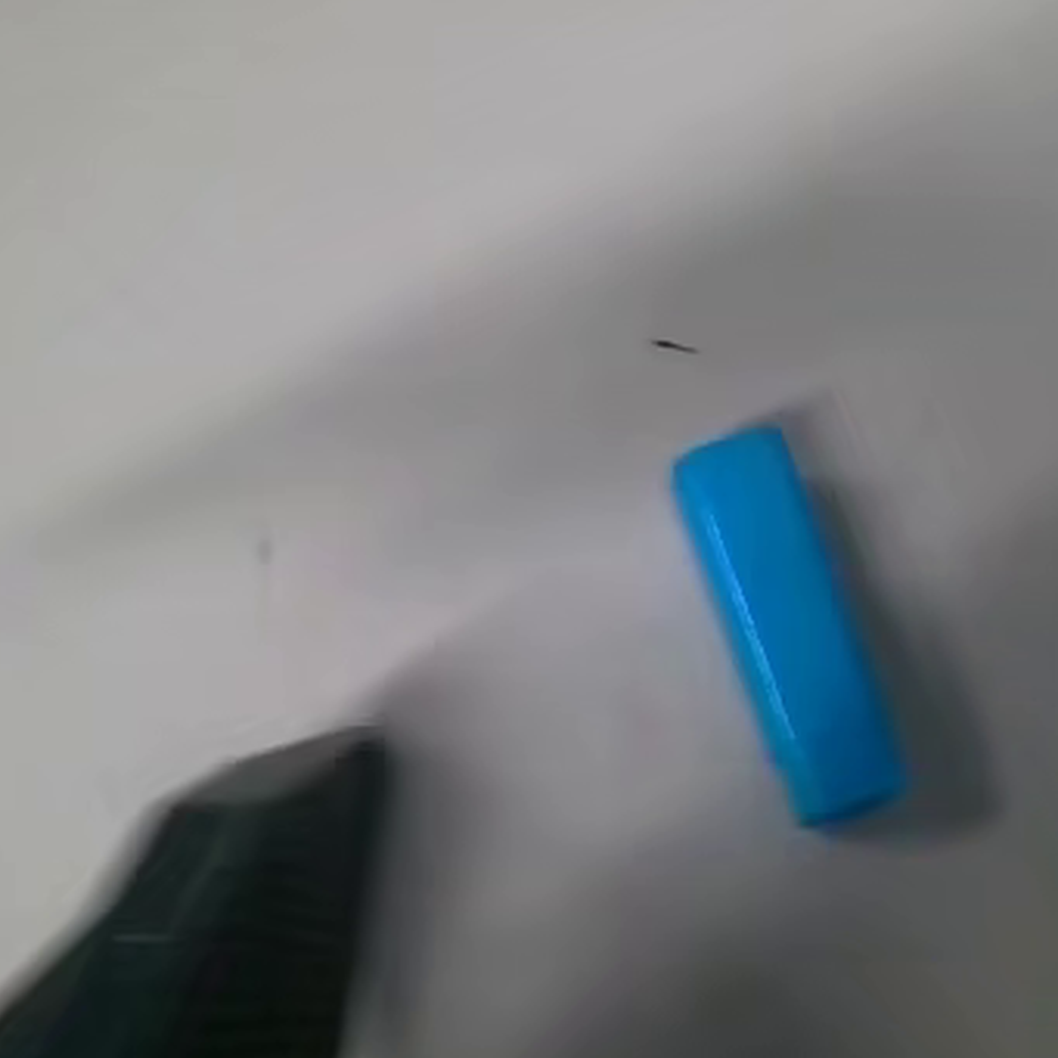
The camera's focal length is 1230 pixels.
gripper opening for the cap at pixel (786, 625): 1.0 centimeters
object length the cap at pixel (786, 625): 3.4 centimeters
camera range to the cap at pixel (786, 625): 10.1 centimeters
